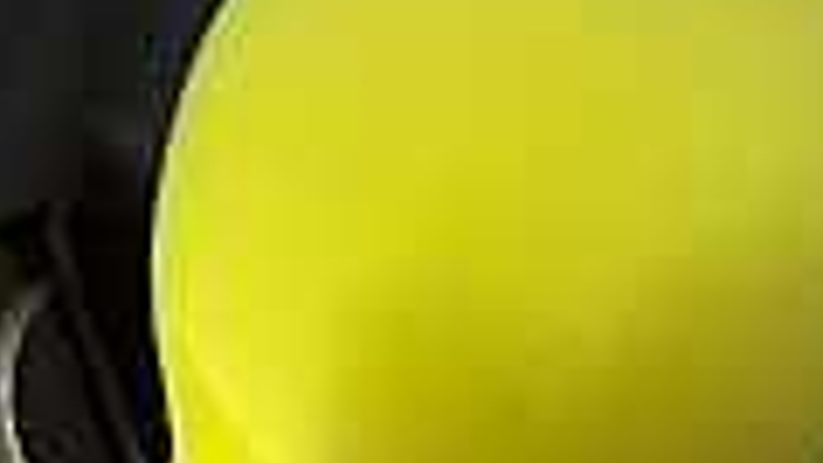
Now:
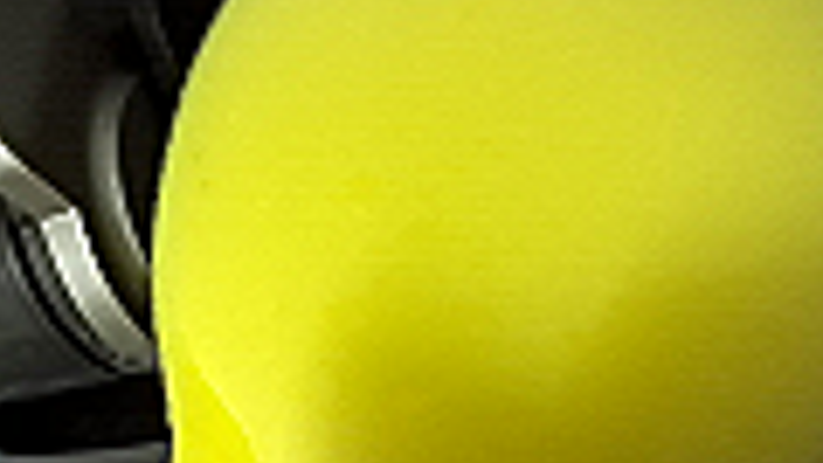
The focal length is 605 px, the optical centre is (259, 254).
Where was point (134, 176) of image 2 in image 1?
[27, 392]
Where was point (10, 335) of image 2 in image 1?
out of view
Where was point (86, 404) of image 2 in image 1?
out of view
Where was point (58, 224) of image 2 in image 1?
out of view
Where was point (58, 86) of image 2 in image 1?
out of view
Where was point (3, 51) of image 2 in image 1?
out of view
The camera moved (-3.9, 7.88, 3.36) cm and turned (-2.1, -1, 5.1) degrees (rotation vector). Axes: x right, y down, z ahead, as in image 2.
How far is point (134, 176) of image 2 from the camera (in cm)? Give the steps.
In image 1: (27, 392)
Lens distortion: small
Without the rotation = (27, 392) rotated by (2.1, 1, -5.1) degrees = (53, 387)
Parallax in y = 387 − 176 = 211 px
Pixels from centre = 387 − 254 = 133 px
Depth = (focal length × move down − pixels from centre × move ahead) ÷ parallax = (605 × 7.88 − 133 × 3.36) ÷ 211 = (4767.4 − 446.88) ÷ 211 = 4320.52 ÷ 211 = 20.5 cm
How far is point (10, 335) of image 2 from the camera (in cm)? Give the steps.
In image 1: out of view, so can't triangulate
Depth ≈ 21.1 cm
